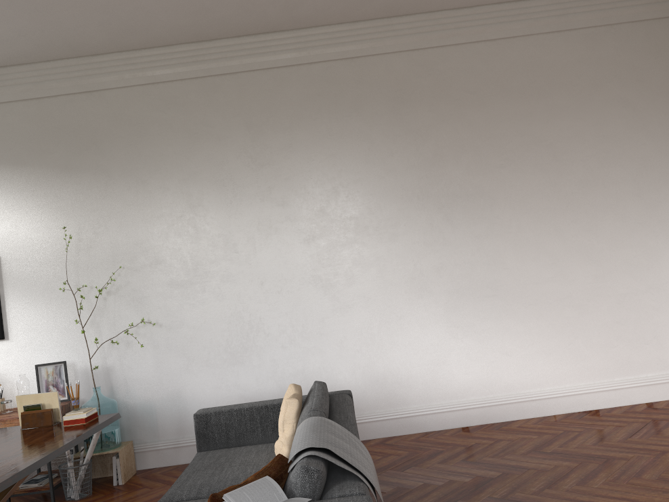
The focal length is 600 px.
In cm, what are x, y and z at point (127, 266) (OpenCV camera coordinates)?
(-198, 15, 575)

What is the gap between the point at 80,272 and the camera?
5.74m

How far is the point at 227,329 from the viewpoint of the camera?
18.8ft

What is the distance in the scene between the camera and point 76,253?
5.75m

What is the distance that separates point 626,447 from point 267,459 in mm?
2677

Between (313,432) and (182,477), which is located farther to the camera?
(182,477)

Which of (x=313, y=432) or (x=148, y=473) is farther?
(x=148, y=473)

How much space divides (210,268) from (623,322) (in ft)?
13.1

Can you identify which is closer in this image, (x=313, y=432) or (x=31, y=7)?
(x=313, y=432)

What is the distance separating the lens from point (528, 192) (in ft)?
19.1

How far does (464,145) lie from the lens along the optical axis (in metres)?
5.84

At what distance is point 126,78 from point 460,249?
3.62 metres

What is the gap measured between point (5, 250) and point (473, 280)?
450 cm

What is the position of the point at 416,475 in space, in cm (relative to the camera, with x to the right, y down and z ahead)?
(61, 167, 444)

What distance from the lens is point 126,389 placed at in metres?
5.68

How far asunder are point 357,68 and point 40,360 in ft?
13.6

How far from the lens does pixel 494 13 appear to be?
5885 mm

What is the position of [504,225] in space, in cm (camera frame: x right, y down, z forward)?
(163, -24, 579)

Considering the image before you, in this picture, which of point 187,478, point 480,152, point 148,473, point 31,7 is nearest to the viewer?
point 187,478

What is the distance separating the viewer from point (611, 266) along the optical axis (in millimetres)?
5773

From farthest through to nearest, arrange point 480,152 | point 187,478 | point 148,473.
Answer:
1. point 480,152
2. point 148,473
3. point 187,478

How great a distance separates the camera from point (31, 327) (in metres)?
5.71

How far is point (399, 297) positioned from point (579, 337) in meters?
1.77
